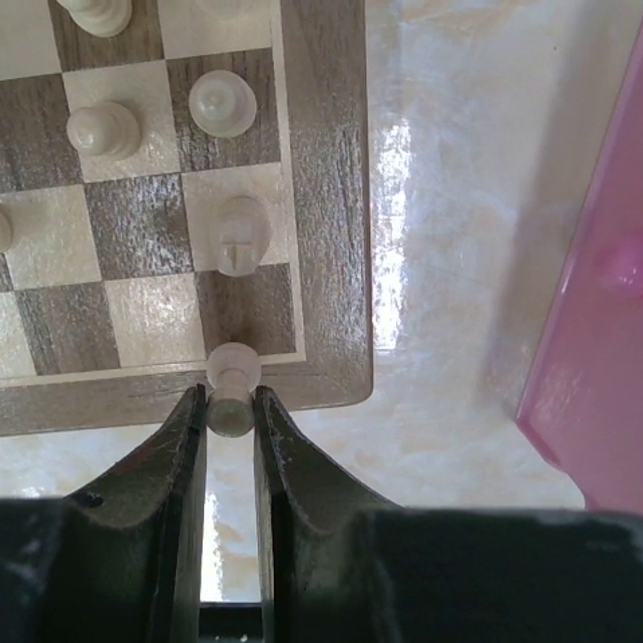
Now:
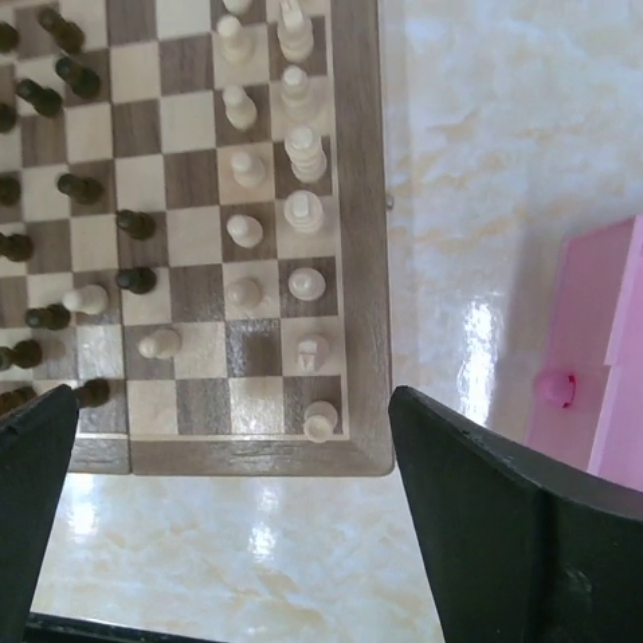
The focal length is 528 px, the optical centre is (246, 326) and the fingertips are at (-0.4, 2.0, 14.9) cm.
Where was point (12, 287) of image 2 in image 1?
out of view
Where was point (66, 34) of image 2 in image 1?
out of view
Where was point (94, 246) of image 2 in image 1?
out of view
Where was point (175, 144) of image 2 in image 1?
out of view
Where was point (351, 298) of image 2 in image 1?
[301, 128]
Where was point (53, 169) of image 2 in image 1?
out of view
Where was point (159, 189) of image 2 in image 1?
out of view
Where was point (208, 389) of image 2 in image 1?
[74, 302]
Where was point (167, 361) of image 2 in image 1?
out of view
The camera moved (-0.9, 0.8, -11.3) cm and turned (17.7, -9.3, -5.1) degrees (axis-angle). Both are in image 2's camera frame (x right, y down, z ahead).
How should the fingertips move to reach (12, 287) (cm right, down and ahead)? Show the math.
Same point in image 1: out of view, so can't triangulate
Depth by eye ~ 30.7 cm
Right of the camera = (x - centre x) * depth / focal length = (12 - 246) * 30.7 / 528 = -13.6 cm
Down from the camera = (y - centre y) * depth / focal length = (287 - 326) * 30.7 / 528 = -2.3 cm
From the fingertips = (right, down, depth) - fingertips = (-13.6, -2.3, 30.7) - (-0.4, 2.0, 14.9) = (-13.2, -4.3, 15.8) cm
If I closed now, would that point be between the fingertips? no
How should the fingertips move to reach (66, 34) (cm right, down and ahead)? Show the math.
Same point in image 1: out of view, so can't triangulate
Depth by eye ~ 28.0 cm
Right of the camera ~ -9.7 cm
Down from the camera ~ -15.7 cm
From the fingertips = (right, down, depth) - fingertips = (-9.7, -15.7, 28.0) - (-0.4, 2.0, 14.9) = (-9.3, -17.7, 13.1) cm
If I closed now, would that point be between the fingertips? no
